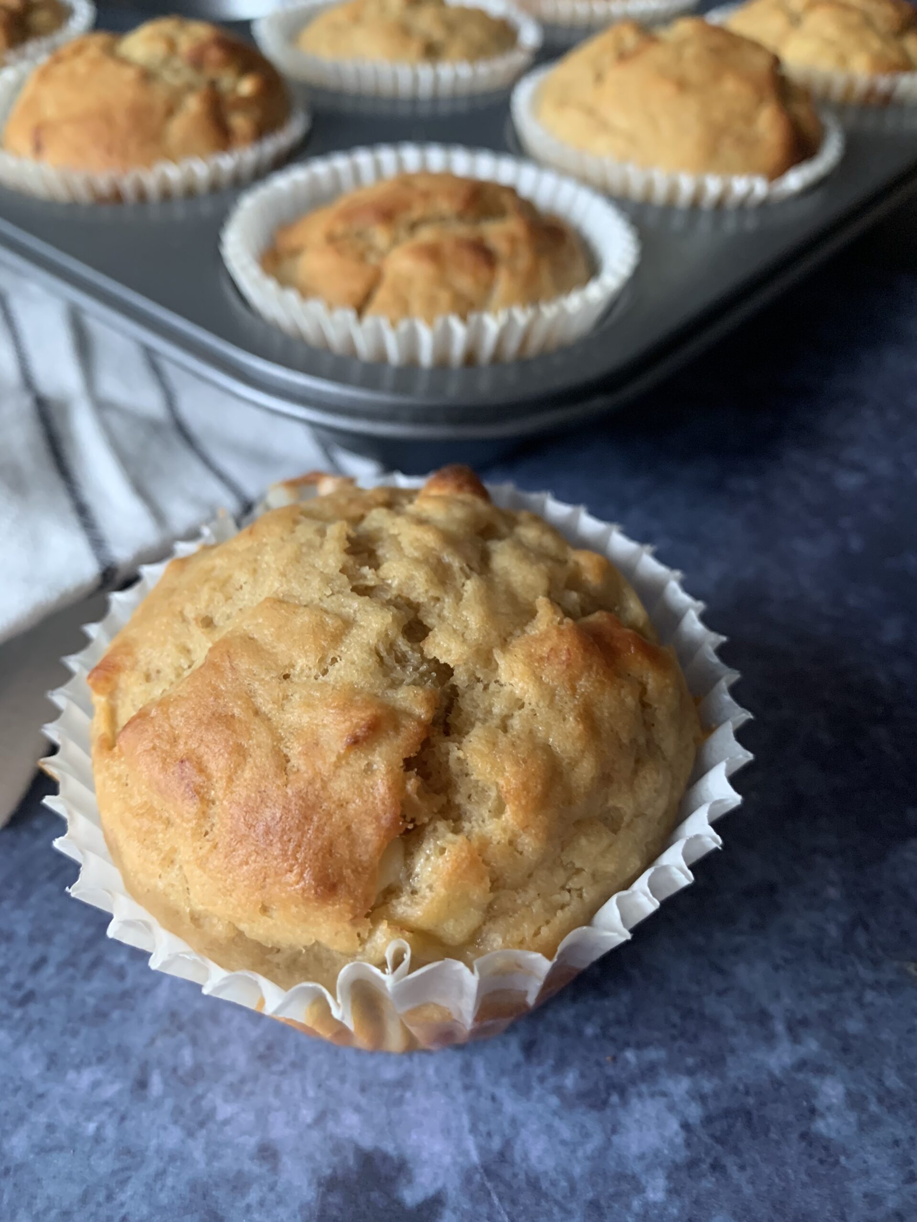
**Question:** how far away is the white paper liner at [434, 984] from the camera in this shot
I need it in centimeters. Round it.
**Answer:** Roughly 15 centimeters

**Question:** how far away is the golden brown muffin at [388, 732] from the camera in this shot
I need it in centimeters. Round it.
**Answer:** Roughly 15 centimeters

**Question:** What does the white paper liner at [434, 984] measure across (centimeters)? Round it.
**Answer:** Roughly 8 centimeters

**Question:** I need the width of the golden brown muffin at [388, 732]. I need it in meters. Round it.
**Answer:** Roughly 0.06 meters

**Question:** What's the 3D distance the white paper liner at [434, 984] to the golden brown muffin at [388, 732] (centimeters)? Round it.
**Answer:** Roughly 3 centimeters

